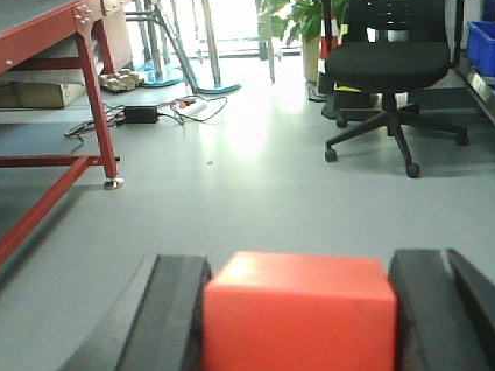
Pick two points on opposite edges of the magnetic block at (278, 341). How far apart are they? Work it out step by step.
True size ≈ 2.9 cm
Edges: (204, 341), (393, 343)
Size in pixels = sqrt((393 - 204)^2 + (343 - 341)^2) = 189 px
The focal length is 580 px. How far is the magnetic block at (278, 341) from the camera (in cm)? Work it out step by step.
Depth = focal length * true size / size in pixels = 580 * 2.9 / 189 = 8.9 cm
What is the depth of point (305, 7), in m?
3.199
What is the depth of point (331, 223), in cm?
202.1
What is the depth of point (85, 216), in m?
2.190
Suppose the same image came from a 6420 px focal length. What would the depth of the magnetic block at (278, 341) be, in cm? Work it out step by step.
Depth = focal length * true size / size in pixels = 6420 * 2.9 / 189 = 98.5 cm
